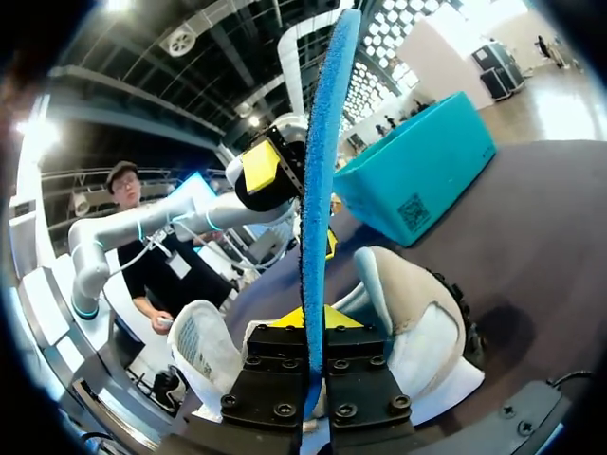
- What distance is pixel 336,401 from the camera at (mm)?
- approximately 46 millimetres
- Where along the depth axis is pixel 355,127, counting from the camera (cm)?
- approximately 685.7 centimetres
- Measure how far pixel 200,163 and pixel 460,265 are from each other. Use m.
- approximately 7.782 metres
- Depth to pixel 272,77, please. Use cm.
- approximately 496.9 centimetres
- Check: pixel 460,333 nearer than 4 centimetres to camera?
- no
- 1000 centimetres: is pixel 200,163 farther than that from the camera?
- no
